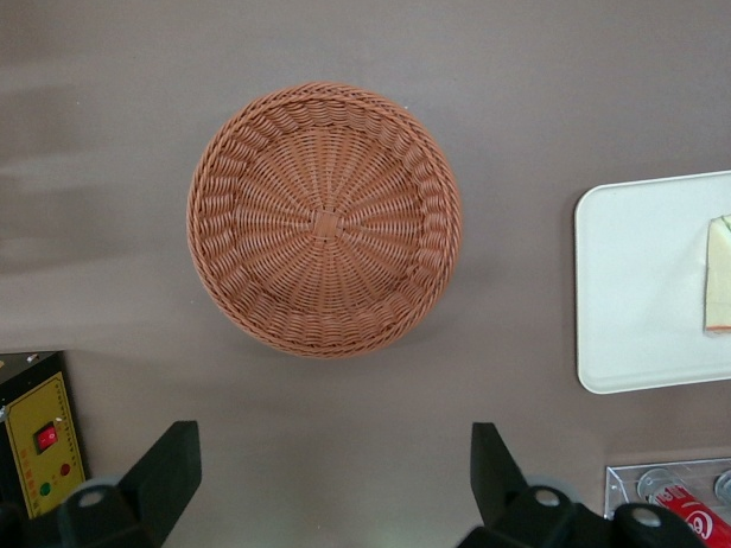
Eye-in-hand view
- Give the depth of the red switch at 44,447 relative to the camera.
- 0.529m
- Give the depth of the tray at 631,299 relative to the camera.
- 0.565m
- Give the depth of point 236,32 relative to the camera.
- 0.505m
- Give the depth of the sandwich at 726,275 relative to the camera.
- 0.533m
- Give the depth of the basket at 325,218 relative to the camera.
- 0.532m
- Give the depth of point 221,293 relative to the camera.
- 0.511m
